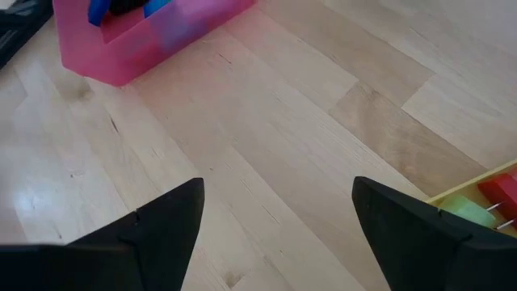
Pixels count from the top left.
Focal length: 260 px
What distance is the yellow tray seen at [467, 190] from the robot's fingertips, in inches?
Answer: It measures 7.5 in.
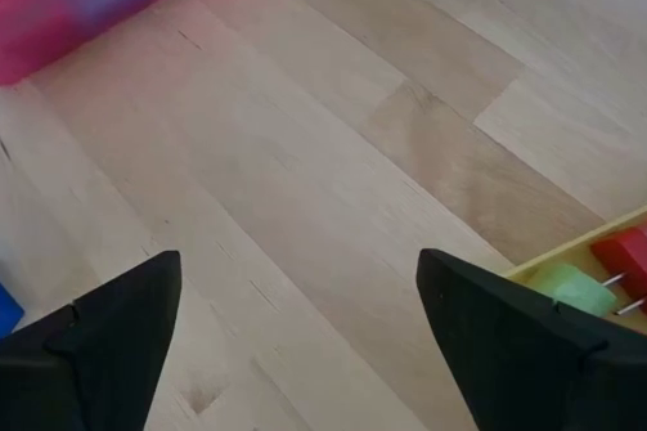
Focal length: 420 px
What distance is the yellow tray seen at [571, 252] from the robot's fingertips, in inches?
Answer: It measures 6.9 in.
